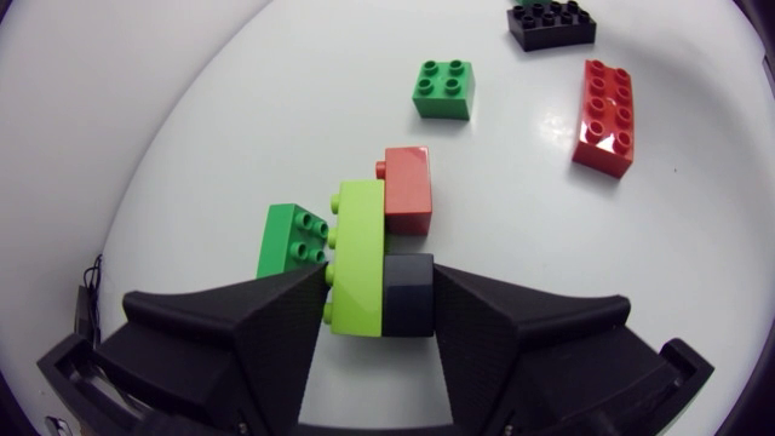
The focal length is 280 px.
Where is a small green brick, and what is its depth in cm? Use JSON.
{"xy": [442, 97], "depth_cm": 14.0}
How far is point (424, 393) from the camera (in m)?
0.104
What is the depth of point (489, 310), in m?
0.052
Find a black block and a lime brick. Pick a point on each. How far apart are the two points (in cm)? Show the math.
Black block: at (407, 276), depth ≈ 10.0 cm
Lime brick: at (356, 237), depth ≈ 10.9 cm
Gap across the image ≈ 2.4 cm
Depth gap = 10.9 − 10.0 = 0.9 cm
Straight-line distance = √(gap across the image² + depth gap²) = √(2.4² + 0.9²) = 2.6 cm
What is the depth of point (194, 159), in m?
0.286
